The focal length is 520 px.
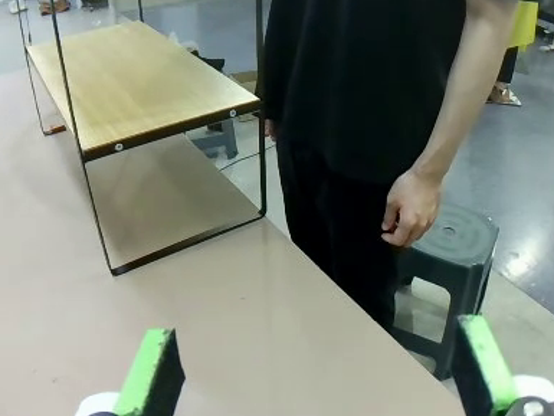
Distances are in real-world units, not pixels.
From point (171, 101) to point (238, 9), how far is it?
3305 millimetres

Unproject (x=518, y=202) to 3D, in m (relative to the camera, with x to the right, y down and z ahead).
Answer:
(1.066, -0.018, 2.121)

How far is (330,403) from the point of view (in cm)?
43.9

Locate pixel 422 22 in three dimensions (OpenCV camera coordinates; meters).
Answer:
(0.182, -0.233, 0.606)

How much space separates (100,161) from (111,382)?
0.408m

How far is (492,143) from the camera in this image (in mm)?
2557

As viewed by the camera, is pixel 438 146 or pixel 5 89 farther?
pixel 5 89

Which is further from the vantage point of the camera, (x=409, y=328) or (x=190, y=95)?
(x=409, y=328)

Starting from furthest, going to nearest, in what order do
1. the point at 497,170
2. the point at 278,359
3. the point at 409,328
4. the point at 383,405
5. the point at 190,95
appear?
the point at 497,170, the point at 409,328, the point at 190,95, the point at 278,359, the point at 383,405

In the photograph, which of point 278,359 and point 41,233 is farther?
point 41,233

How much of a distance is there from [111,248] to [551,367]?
1.395 m

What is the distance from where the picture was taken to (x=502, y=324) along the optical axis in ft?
5.132

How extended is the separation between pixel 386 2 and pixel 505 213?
5.529 ft

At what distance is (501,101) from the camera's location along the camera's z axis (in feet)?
9.826

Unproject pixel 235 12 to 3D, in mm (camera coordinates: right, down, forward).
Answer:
(-308, -1400, 3534)

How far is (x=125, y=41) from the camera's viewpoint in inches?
29.20

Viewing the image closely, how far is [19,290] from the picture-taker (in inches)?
21.31

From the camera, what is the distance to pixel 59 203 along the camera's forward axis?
2.222ft

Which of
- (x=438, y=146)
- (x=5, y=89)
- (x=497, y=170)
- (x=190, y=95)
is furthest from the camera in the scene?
(x=497, y=170)

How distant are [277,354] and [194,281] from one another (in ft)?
0.440

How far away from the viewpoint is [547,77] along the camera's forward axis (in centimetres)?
342.3

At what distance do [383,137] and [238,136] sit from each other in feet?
5.833

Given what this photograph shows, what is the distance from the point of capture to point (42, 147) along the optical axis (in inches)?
31.46
